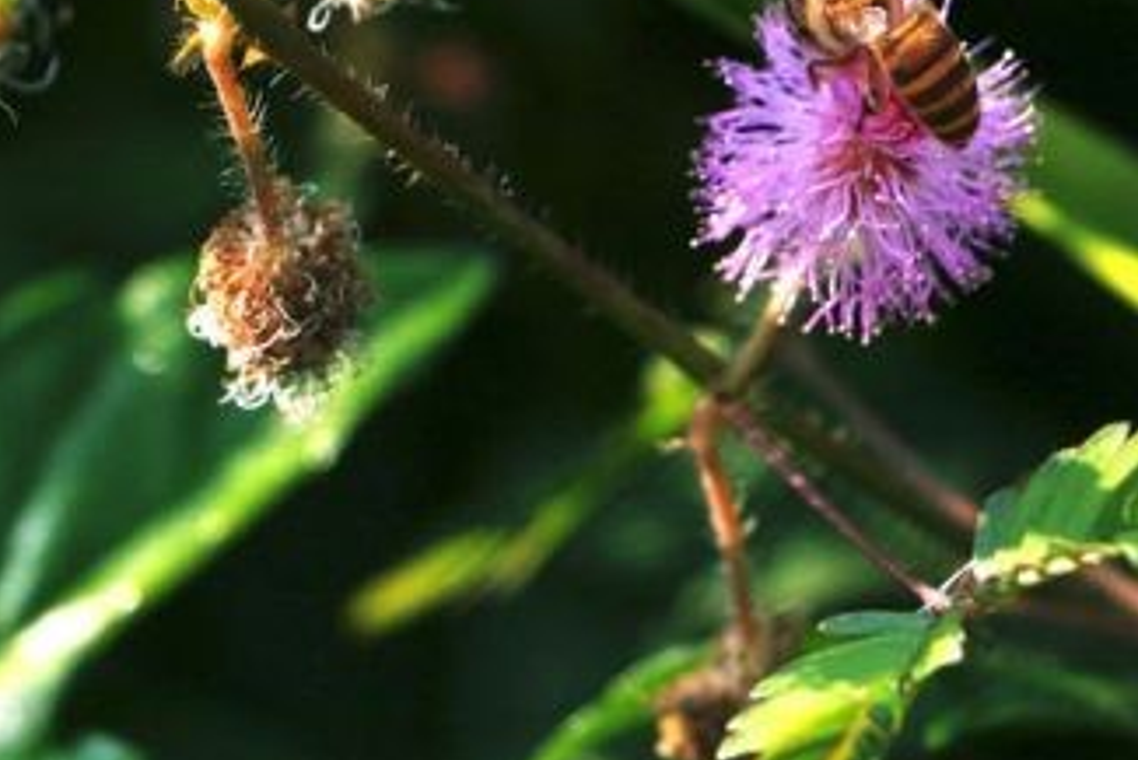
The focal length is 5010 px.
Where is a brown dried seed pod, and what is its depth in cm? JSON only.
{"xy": [281, 299], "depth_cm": 26.0}
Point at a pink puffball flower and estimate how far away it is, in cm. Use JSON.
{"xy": [856, 187], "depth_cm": 27.0}
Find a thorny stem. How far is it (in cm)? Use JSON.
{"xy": [425, 145], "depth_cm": 26.4}
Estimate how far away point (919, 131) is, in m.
0.27
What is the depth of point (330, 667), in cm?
38.2
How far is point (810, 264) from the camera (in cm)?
26.9
